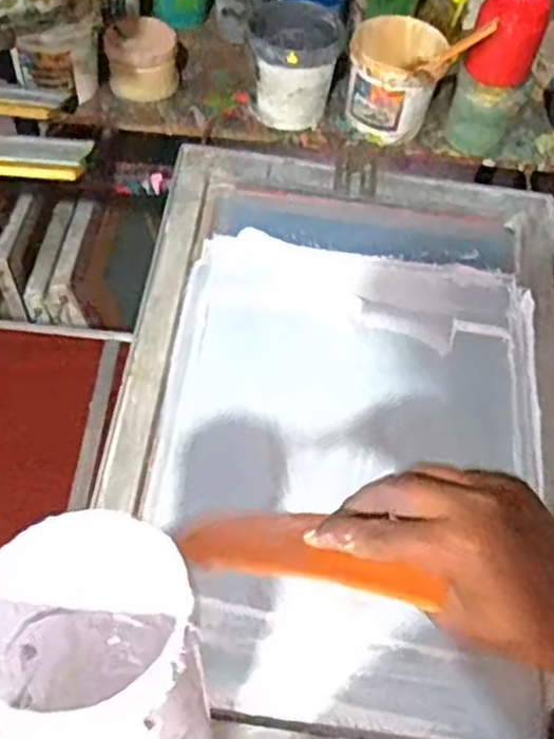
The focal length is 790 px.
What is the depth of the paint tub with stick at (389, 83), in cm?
103.2
